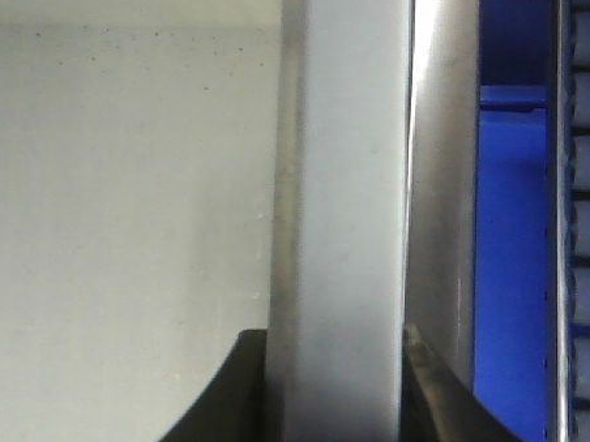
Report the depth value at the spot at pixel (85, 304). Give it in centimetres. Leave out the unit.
31.0
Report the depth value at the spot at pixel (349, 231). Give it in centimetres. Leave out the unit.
9.4
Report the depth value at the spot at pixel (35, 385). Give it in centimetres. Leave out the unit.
30.8
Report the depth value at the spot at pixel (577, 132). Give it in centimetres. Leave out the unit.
35.6
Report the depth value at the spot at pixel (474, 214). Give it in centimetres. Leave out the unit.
26.7
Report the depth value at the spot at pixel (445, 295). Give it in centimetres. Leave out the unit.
23.6
